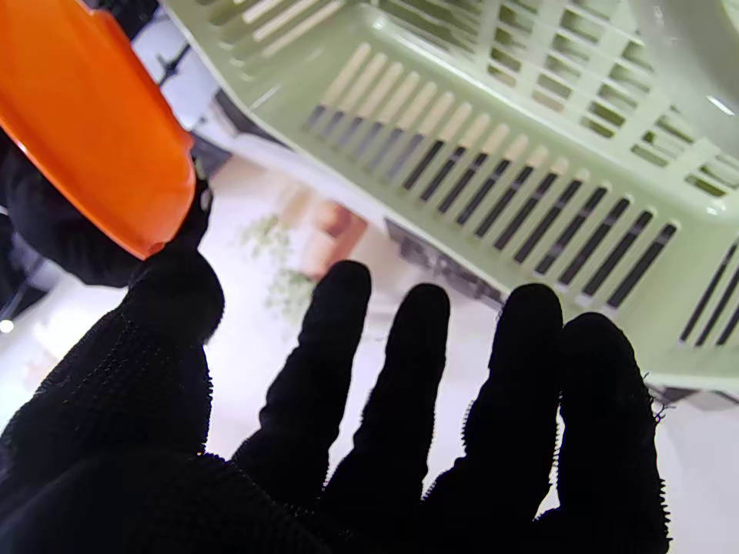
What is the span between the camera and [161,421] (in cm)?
6.4

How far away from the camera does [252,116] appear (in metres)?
0.430

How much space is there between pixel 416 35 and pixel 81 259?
34.0cm

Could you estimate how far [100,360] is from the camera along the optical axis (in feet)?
0.222

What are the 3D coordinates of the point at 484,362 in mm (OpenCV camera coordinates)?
(155, 115, 572)

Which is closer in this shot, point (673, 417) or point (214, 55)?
point (214, 55)

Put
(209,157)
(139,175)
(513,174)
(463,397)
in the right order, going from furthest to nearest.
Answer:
(209,157) > (463,397) > (513,174) > (139,175)

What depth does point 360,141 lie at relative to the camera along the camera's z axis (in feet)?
1.375

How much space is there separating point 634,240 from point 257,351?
582 millimetres

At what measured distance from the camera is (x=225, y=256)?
80.5 cm

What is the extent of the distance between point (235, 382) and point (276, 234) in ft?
0.900

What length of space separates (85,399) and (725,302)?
0.356 metres

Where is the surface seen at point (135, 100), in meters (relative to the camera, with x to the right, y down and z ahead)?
(-0.094, -0.071, 0.167)

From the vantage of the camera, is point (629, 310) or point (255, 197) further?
point (255, 197)

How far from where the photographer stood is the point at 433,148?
407 mm

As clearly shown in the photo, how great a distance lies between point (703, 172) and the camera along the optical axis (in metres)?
0.318

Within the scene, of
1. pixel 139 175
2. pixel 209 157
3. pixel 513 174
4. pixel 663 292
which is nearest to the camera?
pixel 139 175

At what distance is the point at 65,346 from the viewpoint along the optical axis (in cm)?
87.2

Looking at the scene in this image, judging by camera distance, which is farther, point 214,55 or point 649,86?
point 214,55

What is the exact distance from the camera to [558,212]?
37.6 cm

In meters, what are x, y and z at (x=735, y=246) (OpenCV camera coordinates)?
(0.264, -0.022, 0.310)

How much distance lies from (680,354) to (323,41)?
402 millimetres

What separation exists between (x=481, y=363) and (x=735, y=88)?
497mm
